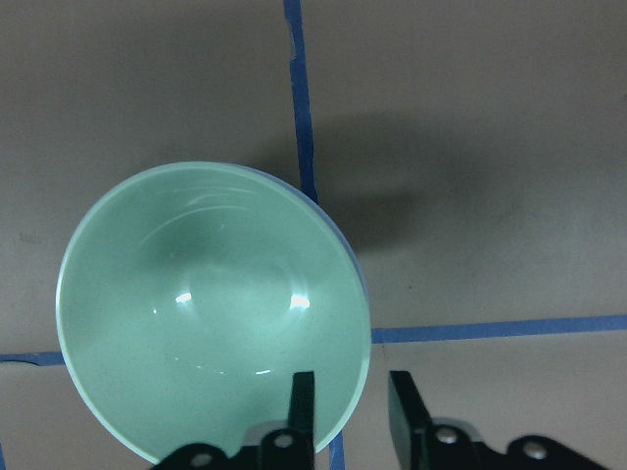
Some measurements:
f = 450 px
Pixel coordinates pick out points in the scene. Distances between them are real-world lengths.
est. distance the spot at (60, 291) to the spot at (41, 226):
106 mm
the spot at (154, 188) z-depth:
217 mm
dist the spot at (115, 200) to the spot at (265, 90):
115 mm
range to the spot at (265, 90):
275 mm
